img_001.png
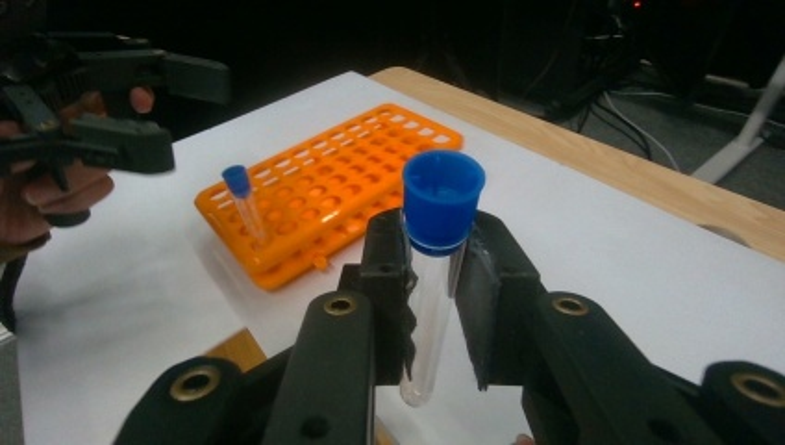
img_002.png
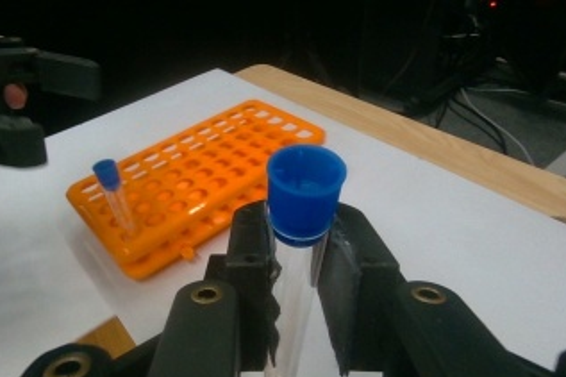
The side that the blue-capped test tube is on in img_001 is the left.
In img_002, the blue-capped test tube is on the left.
